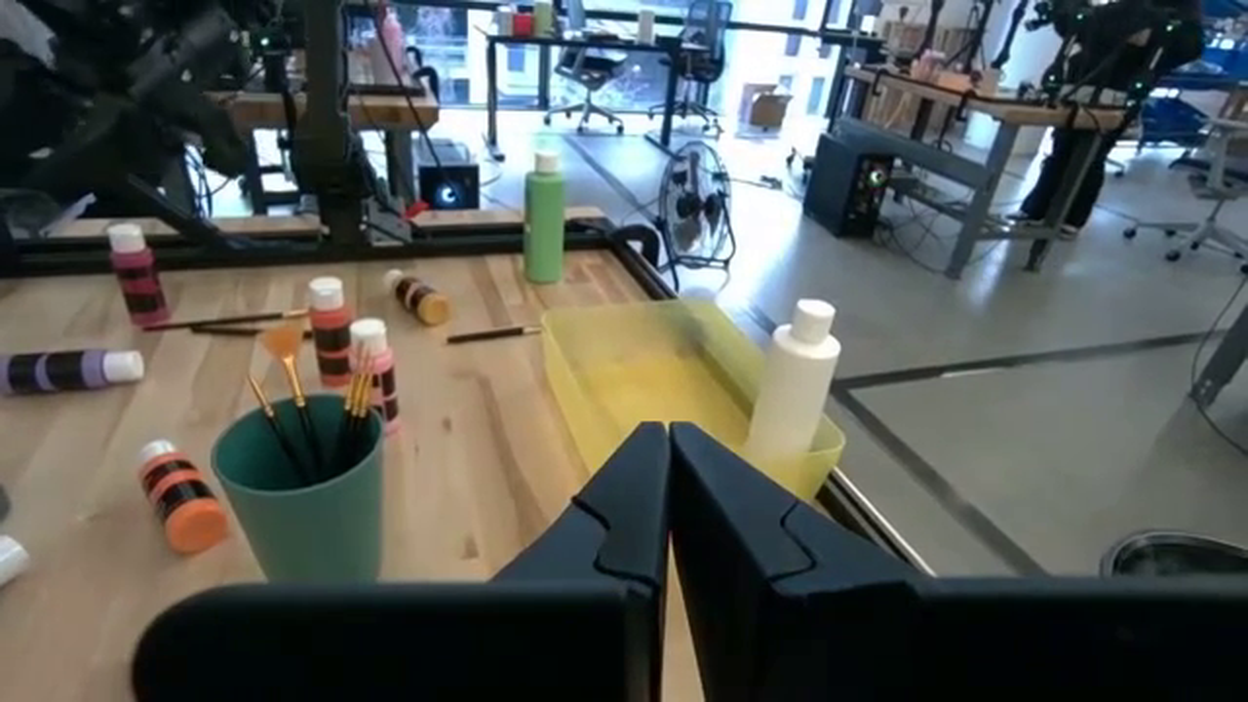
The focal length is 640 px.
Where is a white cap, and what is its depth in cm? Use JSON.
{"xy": [123, 361], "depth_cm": 55.0}
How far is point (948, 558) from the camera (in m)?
1.58
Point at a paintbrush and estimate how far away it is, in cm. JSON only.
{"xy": [266, 408], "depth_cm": 36.3}
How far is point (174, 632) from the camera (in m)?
0.04
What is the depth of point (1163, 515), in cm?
178.6
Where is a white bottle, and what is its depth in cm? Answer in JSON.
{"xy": [804, 353], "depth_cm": 44.8}
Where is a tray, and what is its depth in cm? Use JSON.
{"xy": [652, 361], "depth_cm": 67.7}
